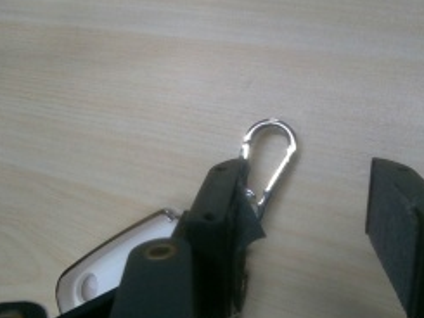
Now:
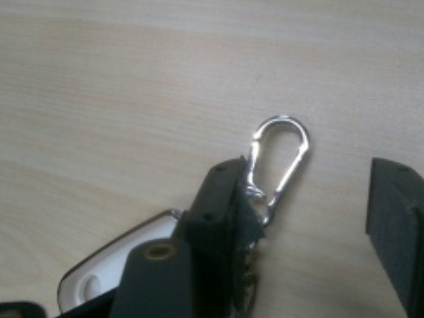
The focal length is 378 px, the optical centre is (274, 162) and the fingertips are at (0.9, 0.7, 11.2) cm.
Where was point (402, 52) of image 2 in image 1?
[385, 58]
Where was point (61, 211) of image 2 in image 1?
[59, 212]
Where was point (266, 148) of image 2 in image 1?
[255, 150]
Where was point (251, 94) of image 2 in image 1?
[242, 98]
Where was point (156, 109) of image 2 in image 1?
[151, 113]
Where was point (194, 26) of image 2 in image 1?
[187, 33]
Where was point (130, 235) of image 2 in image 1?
[125, 235]
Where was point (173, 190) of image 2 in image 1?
[167, 191]
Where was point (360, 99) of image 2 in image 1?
[346, 103]
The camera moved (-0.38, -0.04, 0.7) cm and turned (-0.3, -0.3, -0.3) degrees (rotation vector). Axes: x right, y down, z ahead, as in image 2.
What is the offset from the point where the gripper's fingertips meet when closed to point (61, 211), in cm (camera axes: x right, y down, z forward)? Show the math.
Same point in image 1: (59, 212)
Lens distortion: small
Corrected for the turn = (59, 212) rotated by (0.3, 0.3, 0.3) degrees = (62, 209)
Disparity in y = 209 - 211 = -2 px, too small to triangulate
Estimated depth ~ 18.8 cm
Right of the camera = (x - centre x) * depth / focal length = (61 - 274) * 18.8 / 378 = -10.6 cm
Down from the camera = (y - centre y) * depth / focal length = (211 - 162) * 18.8 / 378 = 2.4 cm
From the fingertips = (right, down, depth) - fingertips = (-10.6, 2.4, 18.8) - (0.9, 0.7, 11.2) = (-11.5, 1.7, 7.6) cm
Between the fingers? no
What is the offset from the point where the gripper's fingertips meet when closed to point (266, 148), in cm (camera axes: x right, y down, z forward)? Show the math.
Same point in image 1: (255, 150)
Lens distortion: small
Corrected for the turn = (255, 150) rotated by (0.3, 0.3, 0.3) degrees = (257, 148)
Disparity in x = 257 - 266 = -9 px, too small to triangulate
Estimated depth ~ 15.7 cm
Right of the camera = (x - centre x) * depth / focal length = (266 - 274) * 15.7 / 378 = -0.3 cm
Down from the camera = (y - centre y) * depth / focal length = (148 - 162) * 15.7 / 378 = -0.6 cm
From the fingertips = (right, down, depth) - fingertips = (-0.3, -0.6, 15.7) - (0.9, 0.7, 11.2) = (-1.2, -1.3, 4.5) cm
Between the fingers? no
